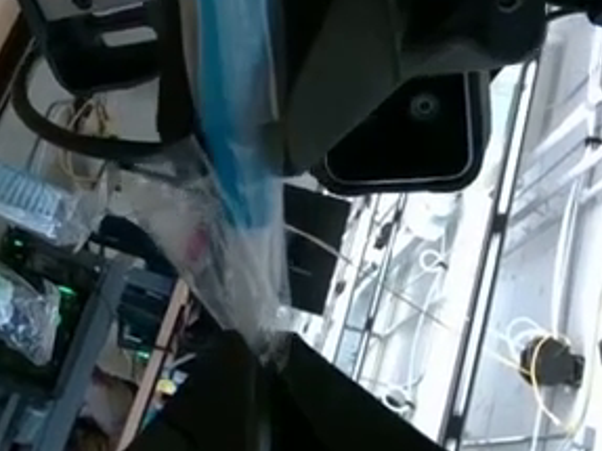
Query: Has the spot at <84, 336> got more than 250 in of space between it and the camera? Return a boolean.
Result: False
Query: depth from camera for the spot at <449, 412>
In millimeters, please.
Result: Looks like 4182 mm.
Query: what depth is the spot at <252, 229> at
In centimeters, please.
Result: Looks like 10.6 cm.
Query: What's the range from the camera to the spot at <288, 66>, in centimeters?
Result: Looks like 11.0 cm.
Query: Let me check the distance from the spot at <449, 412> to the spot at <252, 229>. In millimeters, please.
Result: Just about 4312 mm.
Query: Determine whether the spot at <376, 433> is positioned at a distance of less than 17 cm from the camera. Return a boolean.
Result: True
